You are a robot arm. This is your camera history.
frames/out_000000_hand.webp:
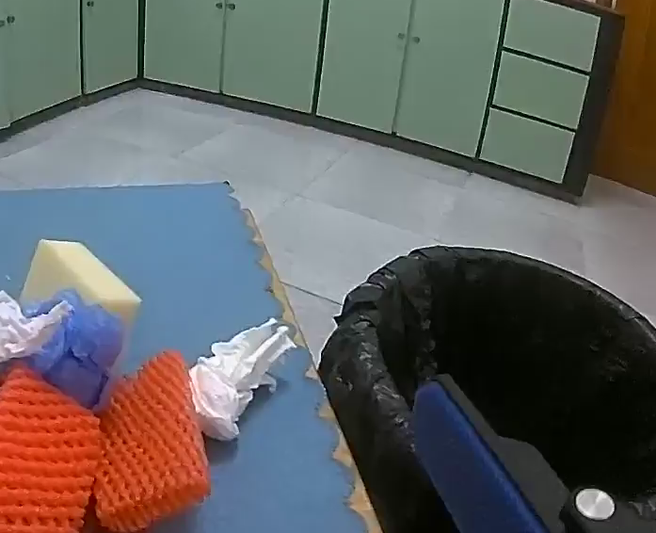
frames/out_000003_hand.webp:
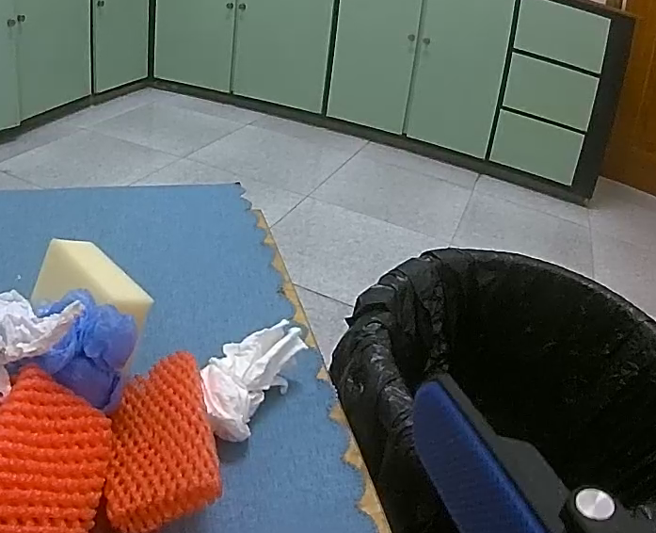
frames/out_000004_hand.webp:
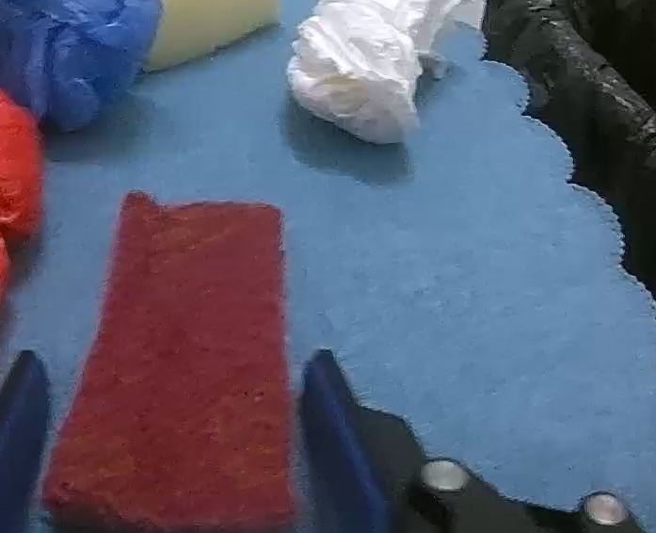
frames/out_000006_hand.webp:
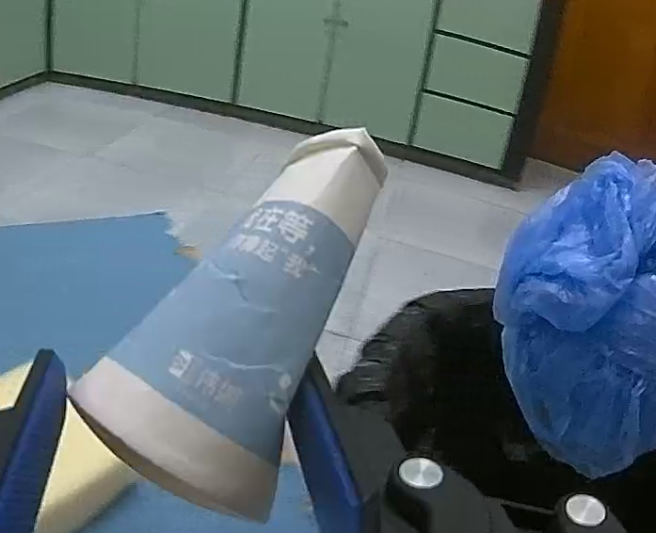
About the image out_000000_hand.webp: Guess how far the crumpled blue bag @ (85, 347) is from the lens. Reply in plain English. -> Close to 12 inches.
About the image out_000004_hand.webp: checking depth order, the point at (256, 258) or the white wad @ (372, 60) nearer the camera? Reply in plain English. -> The point at (256, 258) sits closer.
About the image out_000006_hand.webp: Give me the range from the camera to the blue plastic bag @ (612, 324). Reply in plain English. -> Roughly 6 inches.
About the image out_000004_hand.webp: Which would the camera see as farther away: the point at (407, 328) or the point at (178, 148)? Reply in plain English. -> The point at (178, 148) is the farther one.
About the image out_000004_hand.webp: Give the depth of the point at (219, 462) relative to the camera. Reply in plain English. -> 4 inches.
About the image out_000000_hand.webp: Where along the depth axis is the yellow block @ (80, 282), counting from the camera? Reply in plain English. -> 14 inches, roughly.
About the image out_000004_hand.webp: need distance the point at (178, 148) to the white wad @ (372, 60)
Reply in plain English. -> Straight line: 3 inches.
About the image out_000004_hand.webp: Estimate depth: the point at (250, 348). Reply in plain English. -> 5 inches, roughly.
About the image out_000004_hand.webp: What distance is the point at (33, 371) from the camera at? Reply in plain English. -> 4 inches.
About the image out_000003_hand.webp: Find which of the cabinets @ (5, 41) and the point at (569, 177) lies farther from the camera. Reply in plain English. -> Farther: the point at (569, 177)
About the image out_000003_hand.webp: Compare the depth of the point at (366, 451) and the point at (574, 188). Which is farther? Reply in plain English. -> The point at (574, 188) is farther.
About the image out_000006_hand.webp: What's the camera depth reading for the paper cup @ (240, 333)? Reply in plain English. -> Approximately 4 inches.
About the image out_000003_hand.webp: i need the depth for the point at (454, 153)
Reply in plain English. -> It's about 91 inches away.
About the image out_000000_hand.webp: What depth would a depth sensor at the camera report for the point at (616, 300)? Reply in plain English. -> Somewhere near 22 inches.
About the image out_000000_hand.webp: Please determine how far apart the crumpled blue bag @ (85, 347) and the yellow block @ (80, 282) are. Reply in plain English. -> Around 2 inches, point to point.
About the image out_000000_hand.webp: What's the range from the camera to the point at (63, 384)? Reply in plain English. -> Its depth is about 12 inches.
